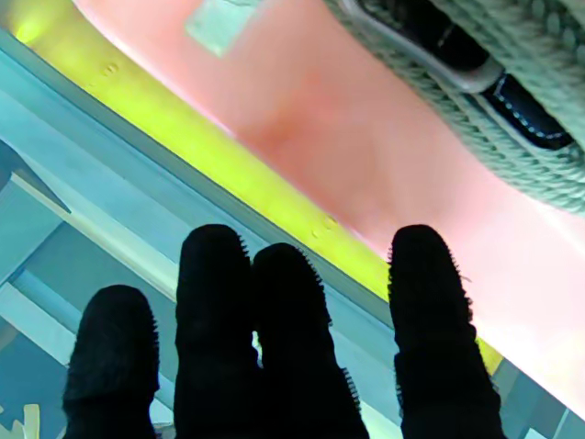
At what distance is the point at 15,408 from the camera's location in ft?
1.473

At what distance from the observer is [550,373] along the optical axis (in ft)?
0.645

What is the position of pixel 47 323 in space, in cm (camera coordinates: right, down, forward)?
(-22.1, 9.5, 47.1)

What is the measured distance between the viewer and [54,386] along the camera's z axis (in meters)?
0.453

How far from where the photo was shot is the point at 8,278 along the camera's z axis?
1.593 ft

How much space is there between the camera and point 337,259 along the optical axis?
1.595 feet

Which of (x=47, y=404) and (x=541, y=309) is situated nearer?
(x=541, y=309)

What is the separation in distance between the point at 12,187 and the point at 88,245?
0.314 ft

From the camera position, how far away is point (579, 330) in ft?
0.635

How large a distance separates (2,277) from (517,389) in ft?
1.613

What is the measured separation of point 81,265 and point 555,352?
0.423 metres

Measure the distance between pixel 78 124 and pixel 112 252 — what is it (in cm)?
13.8

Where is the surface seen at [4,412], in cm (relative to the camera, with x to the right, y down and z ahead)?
(-24.9, 16.9, 44.8)

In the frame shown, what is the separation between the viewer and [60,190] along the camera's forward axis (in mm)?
510

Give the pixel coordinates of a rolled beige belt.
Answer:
(540, 56)

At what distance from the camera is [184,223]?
499 millimetres
